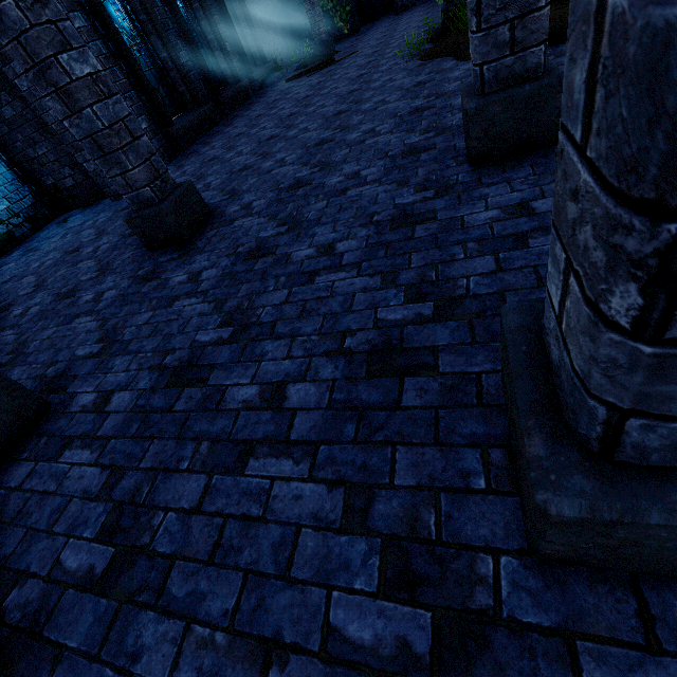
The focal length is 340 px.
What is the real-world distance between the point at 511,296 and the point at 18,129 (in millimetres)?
10907

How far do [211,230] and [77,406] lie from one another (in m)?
2.59

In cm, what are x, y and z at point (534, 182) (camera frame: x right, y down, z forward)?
(149, -119, 258)

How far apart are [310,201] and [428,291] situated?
2291mm

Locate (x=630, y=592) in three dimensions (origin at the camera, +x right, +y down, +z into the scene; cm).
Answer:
(85, 74, 98)

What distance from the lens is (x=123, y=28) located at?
8.55 m

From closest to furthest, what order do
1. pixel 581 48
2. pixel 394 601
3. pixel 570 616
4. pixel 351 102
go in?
pixel 581 48 → pixel 570 616 → pixel 394 601 → pixel 351 102

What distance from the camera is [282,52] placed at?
52.4 feet

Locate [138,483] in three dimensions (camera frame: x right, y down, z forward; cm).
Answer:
(-111, 81, 188)

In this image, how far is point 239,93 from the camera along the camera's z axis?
486 inches

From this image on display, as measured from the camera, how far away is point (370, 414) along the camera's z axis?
5.51 feet

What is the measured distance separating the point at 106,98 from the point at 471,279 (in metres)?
4.09

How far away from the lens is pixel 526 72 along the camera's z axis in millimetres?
2592

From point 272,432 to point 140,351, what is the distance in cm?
172

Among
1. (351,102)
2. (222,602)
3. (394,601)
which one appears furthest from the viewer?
(351,102)

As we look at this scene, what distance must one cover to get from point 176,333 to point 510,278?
255 cm

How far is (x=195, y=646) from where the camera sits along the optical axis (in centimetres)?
126

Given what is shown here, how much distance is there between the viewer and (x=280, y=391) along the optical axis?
1.99 metres

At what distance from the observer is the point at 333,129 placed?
5.65 meters

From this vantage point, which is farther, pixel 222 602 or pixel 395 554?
pixel 222 602

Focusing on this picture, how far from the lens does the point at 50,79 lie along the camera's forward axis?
3225mm

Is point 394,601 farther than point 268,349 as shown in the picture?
No

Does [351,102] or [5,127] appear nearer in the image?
[351,102]
